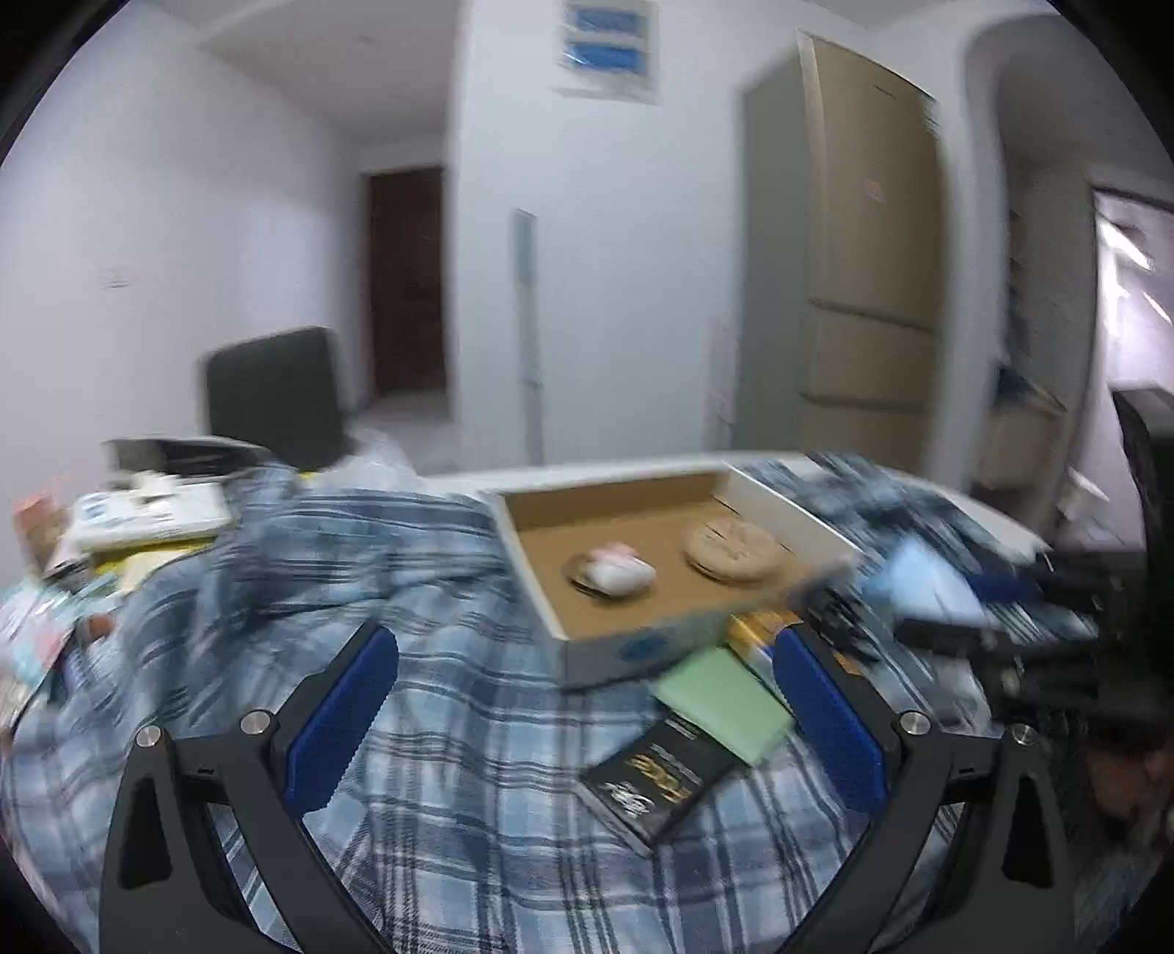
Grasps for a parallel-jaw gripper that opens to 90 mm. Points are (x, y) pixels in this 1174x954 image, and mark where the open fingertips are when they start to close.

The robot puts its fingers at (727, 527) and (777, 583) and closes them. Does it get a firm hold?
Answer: Yes

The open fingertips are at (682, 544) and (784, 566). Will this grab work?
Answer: Yes

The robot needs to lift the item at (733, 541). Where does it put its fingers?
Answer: [[681, 545], [784, 568]]

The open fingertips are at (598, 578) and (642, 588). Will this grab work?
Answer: No

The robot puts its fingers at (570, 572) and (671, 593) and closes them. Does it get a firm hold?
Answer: Yes

